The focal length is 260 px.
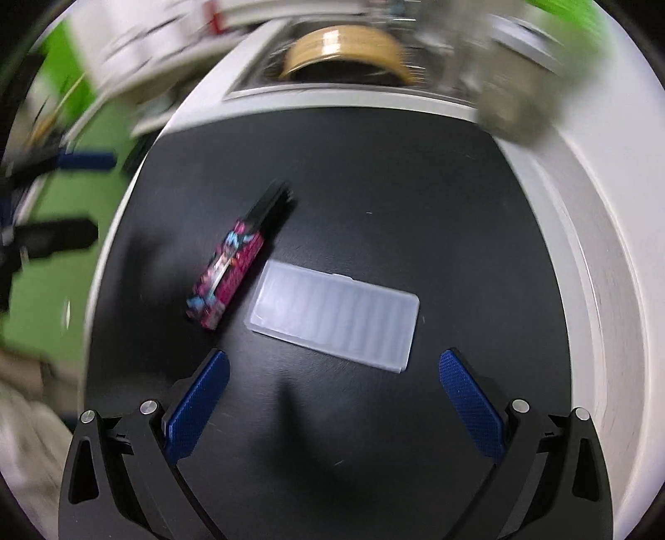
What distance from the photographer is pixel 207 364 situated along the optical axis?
90 millimetres

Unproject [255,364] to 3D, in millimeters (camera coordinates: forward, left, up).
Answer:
(155, 52, -54)

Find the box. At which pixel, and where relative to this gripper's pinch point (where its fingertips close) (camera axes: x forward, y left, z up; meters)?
(232, 266), offset (0.028, 0.068, 0.047)

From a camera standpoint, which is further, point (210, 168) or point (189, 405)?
point (210, 168)

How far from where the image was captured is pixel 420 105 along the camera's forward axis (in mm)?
266

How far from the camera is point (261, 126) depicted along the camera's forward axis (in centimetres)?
24.3

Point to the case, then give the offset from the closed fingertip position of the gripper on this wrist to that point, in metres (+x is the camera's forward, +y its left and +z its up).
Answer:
(336, 313), offset (0.033, 0.000, 0.016)

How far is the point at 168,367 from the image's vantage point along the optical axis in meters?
0.151

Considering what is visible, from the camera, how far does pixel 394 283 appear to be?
0.176 m

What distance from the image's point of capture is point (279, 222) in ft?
0.633

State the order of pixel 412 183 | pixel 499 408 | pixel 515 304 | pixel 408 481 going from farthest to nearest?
pixel 412 183, pixel 515 304, pixel 408 481, pixel 499 408

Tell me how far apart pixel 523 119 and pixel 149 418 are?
41.6cm

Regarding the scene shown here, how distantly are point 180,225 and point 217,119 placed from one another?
171mm

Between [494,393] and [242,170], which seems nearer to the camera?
[494,393]

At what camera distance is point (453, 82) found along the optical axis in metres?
0.280

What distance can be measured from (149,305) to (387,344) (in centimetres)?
18.7

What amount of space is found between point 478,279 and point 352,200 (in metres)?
0.119

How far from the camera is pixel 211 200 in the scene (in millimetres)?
203

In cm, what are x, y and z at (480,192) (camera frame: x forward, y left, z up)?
(21.0, -14.3, 8.8)
